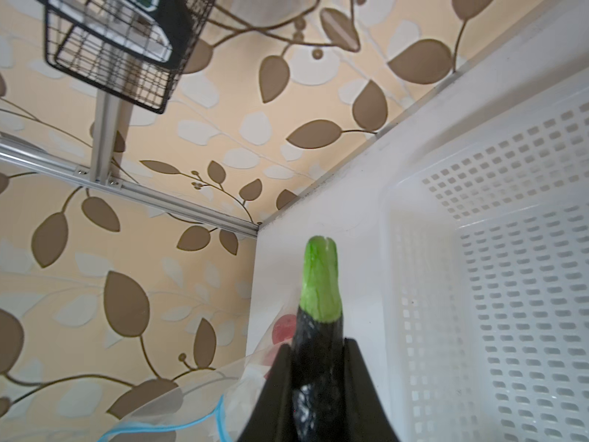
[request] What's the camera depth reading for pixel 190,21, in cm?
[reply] 21.8 cm
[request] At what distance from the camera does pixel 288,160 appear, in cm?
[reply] 57.9 cm
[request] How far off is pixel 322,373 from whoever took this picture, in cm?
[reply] 7.8 cm
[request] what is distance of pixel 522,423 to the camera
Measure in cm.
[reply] 20.5 cm
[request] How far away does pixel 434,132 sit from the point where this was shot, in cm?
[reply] 36.2 cm
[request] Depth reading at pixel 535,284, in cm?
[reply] 22.0 cm
